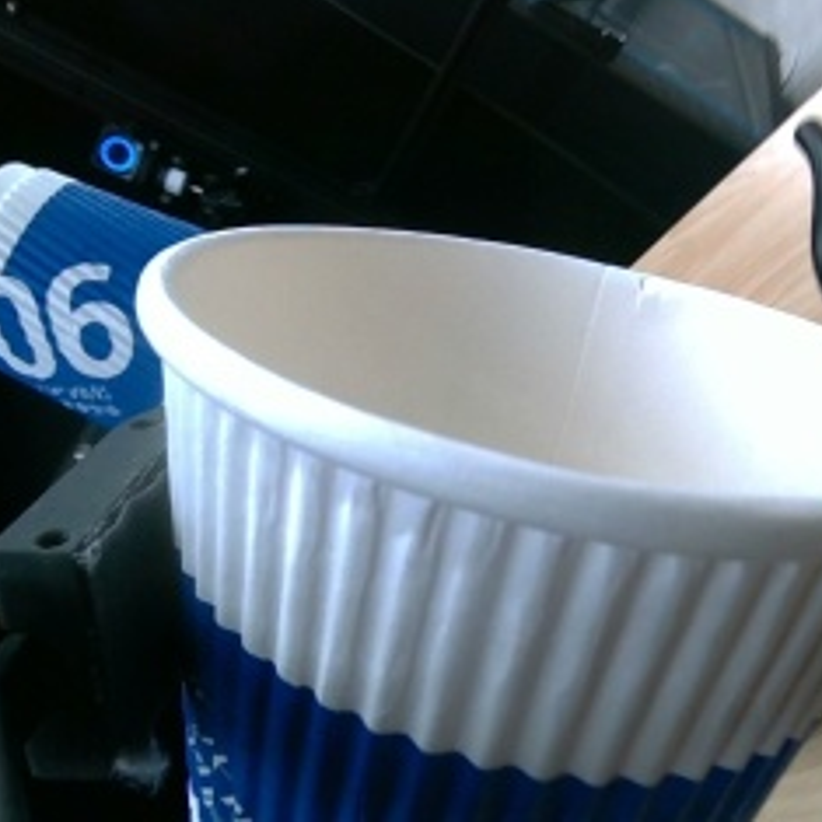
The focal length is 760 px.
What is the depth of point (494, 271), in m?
0.114
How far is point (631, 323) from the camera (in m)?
0.112
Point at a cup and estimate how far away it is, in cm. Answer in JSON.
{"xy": [47, 250], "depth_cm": 20.2}
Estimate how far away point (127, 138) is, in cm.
129.6
